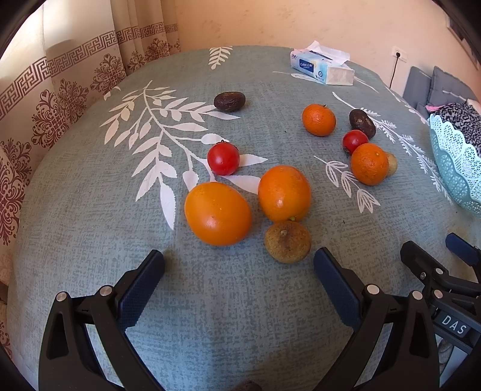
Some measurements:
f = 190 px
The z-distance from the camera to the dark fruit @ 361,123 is 0.171 metres.
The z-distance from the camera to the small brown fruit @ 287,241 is 0.098 metres.
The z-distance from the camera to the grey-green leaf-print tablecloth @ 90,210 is 0.132 metres.
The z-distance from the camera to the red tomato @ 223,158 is 0.141 metres.
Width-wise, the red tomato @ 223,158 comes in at 0.026 metres.
